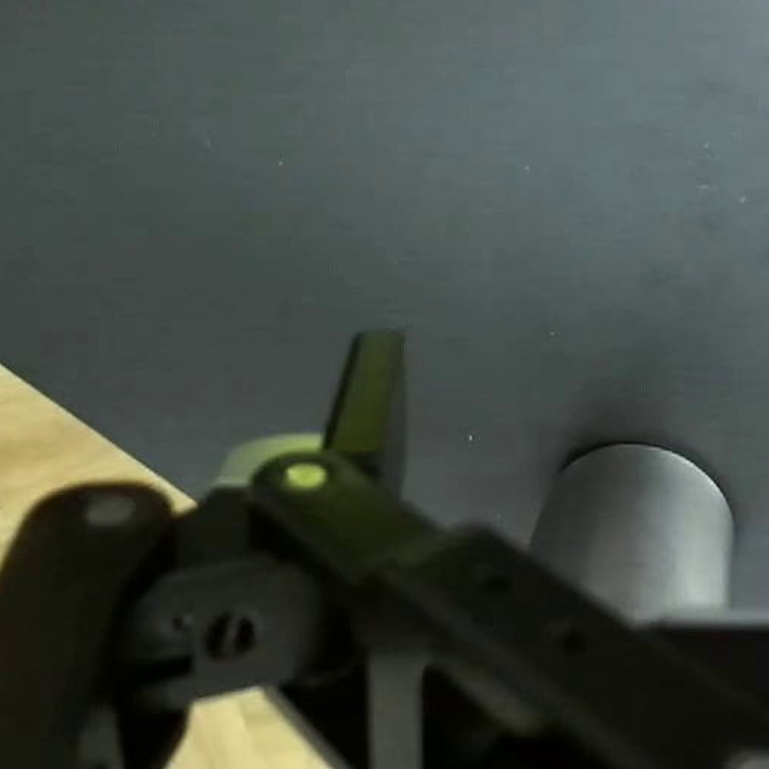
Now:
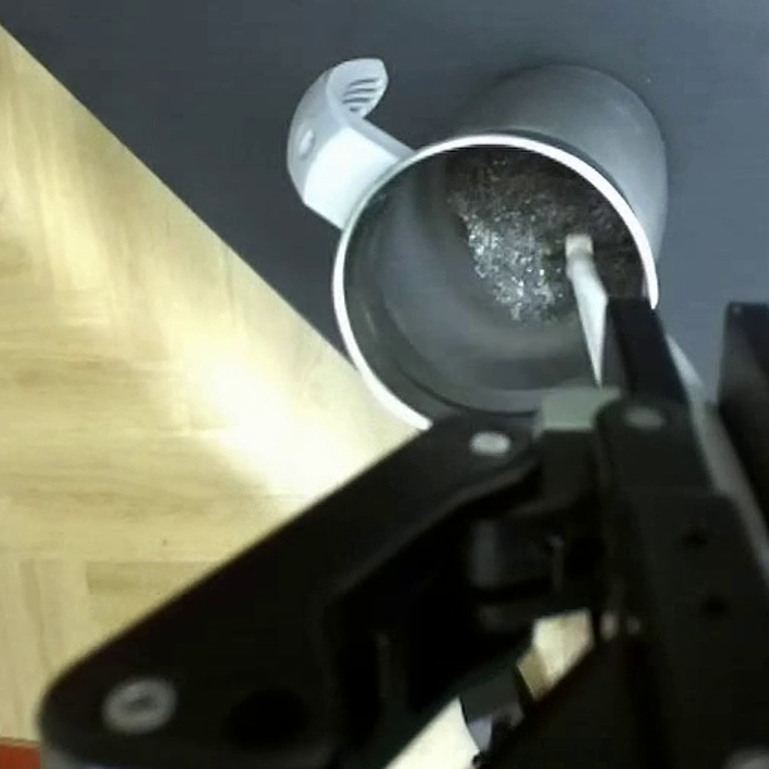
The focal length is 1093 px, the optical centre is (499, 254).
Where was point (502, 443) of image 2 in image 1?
on the gripper
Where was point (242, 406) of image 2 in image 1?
hidden
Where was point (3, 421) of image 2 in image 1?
hidden
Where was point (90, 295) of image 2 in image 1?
hidden
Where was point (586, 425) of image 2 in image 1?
on the gripper
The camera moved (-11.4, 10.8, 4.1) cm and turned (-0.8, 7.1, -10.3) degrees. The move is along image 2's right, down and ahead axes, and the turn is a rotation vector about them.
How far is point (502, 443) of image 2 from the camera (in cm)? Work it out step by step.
Match in image 1: it moves with the camera, so can't triangulate
Depth by eye ≈ 12.0 cm
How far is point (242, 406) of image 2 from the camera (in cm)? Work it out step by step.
Match in image 1: hidden, so can't triangulate
Depth by eye ≈ 137.6 cm
